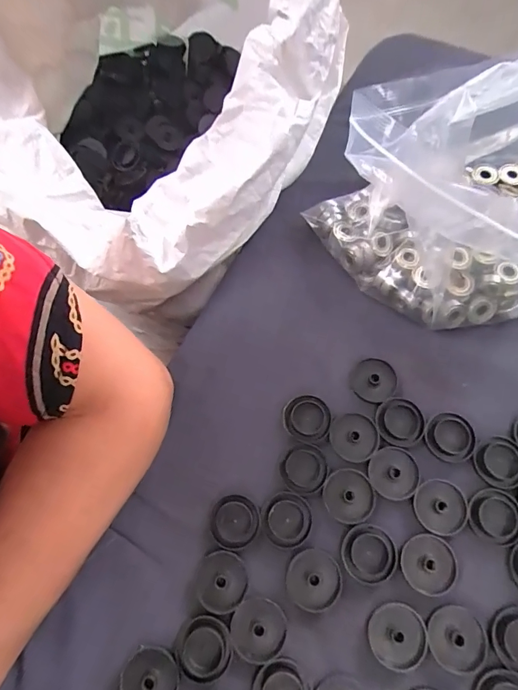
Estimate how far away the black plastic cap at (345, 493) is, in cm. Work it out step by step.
Edges: (348, 468), (348, 525)
True size ~ 3.7 cm
Apparent size = 525 - 468 = 57 px
Focal length ~ 410 px
Depth = focal length * true size / apparent size = 410 * 3.7 / 57 = 26.6 cm
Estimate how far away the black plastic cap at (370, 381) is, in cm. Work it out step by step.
Edges: (349, 381), (397, 381)
True size ~ 3.4 cm
Apparent size = 397 - 349 = 48 px
Depth = focal length * true size / apparent size = 410 * 3.4 / 48 = 29.0 cm
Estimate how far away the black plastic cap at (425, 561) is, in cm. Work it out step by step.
Edges: (429, 534), (429, 596)
True size ~ 3.8 cm
Apparent size = 596 - 534 = 62 px
Depth = focal length * true size / apparent size = 410 * 3.8 / 62 = 25.1 cm
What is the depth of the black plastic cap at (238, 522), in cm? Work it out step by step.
Edges: (235, 495), (235, 550)
True size ~ 3.5 cm
Apparent size = 550 - 495 = 55 px
Depth = focal length * true size / apparent size = 410 * 3.5 / 55 = 26.1 cm
